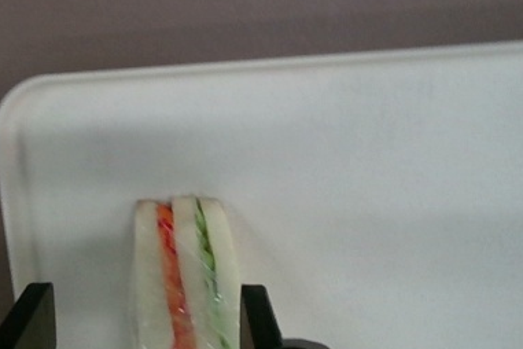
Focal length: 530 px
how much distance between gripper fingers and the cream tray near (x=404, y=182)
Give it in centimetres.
18 centimetres
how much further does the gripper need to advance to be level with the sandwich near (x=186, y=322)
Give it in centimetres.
8 centimetres
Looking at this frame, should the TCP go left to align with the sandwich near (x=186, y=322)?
no
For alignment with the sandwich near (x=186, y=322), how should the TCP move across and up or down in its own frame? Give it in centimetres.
1 centimetre right, 5 centimetres down
